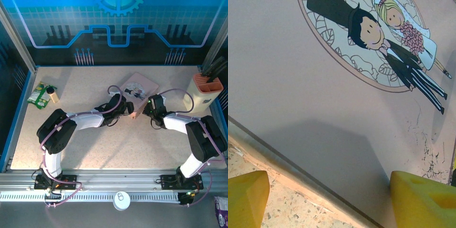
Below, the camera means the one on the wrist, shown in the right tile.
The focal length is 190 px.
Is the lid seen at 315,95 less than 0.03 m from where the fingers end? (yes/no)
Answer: No
